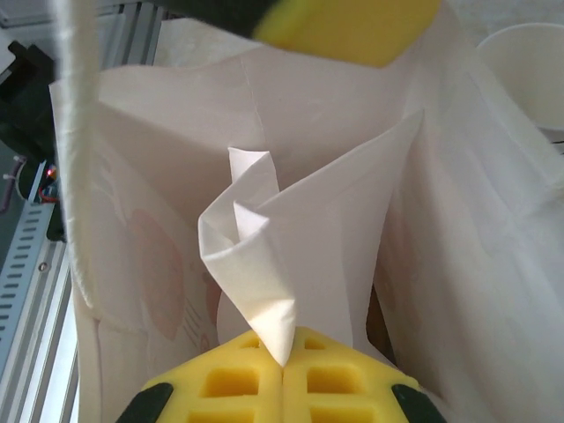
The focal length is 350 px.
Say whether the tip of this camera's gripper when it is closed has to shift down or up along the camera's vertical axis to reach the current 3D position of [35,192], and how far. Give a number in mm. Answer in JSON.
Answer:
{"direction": "up", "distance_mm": 63}

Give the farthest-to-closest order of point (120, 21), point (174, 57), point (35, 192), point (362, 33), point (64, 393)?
point (120, 21) > point (174, 57) > point (35, 192) > point (64, 393) > point (362, 33)

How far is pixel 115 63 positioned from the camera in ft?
1.65

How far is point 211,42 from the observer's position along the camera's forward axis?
494mm

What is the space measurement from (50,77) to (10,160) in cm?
22.2

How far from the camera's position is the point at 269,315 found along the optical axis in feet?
0.23

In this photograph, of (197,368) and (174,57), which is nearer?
(197,368)

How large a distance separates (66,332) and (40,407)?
0.07 meters

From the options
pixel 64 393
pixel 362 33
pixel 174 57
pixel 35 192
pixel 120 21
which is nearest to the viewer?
pixel 362 33

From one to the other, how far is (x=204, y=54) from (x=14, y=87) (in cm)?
26.0

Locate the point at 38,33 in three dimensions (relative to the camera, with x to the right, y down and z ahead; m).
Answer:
(-0.391, -0.291, 0.550)

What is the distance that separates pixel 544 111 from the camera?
0.26 metres

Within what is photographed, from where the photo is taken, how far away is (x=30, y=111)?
0.966ft

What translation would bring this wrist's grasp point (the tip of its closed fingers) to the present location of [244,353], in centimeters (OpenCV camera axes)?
(-0.9, -0.5, -1.8)

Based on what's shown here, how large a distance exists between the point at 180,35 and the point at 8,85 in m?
0.29

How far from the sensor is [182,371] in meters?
0.07

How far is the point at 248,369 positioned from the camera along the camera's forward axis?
2.75 inches

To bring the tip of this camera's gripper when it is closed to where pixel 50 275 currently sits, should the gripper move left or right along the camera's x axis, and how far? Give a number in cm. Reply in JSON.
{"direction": "left", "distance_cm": 25.0}

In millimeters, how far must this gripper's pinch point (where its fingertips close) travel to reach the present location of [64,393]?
326

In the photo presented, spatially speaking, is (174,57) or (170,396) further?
(174,57)

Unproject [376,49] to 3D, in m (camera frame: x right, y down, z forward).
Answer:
(0.018, -0.031, 0.064)

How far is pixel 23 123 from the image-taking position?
0.959 feet

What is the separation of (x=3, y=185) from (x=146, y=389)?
0.50 metres

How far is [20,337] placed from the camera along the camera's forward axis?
345 millimetres

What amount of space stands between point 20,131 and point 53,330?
19.3 cm

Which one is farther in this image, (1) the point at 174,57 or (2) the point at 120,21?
(2) the point at 120,21

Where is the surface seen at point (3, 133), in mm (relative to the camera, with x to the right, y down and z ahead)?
(-243, -72, 300)
